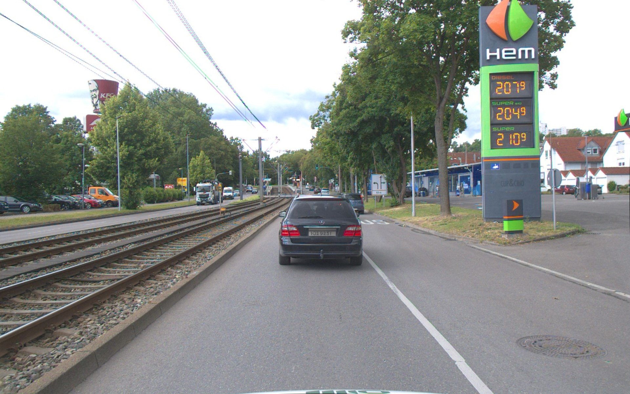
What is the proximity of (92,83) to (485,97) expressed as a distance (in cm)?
5597

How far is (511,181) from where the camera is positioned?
19.0 metres

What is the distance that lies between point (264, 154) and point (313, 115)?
14.0m

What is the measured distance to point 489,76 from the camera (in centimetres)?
1921

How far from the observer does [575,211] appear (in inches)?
945

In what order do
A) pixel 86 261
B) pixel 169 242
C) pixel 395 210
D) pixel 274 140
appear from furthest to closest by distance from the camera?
1. pixel 274 140
2. pixel 395 210
3. pixel 169 242
4. pixel 86 261

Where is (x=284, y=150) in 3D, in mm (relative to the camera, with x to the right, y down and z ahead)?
(-4041, -4644, 60207)

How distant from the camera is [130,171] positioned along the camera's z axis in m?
50.7

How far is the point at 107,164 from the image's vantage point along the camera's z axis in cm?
5117

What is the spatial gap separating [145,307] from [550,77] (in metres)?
24.0

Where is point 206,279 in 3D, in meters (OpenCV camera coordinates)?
(-2.01, 1.44, 9.36)

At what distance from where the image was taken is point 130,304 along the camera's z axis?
22.7ft

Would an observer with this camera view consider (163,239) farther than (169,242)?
Yes

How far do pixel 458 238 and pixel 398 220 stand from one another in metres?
10.4

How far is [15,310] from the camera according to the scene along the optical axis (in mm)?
7021

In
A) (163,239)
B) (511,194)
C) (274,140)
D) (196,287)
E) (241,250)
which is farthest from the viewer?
(274,140)

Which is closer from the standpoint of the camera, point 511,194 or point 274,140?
point 511,194

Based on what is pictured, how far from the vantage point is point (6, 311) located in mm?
7086

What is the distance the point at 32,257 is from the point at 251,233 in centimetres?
727

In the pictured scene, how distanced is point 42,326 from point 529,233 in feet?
45.4

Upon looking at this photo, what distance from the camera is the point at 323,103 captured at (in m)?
76.4

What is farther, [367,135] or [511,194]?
[367,135]

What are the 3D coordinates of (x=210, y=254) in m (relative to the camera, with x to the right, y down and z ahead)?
(-2.60, 1.37, 12.54)
